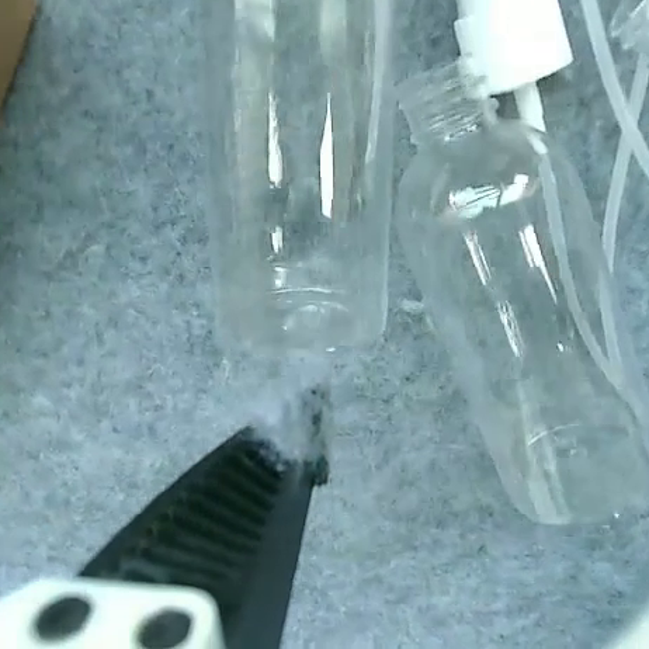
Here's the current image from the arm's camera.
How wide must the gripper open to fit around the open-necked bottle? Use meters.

0.049 metres

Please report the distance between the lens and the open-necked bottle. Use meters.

0.173 metres

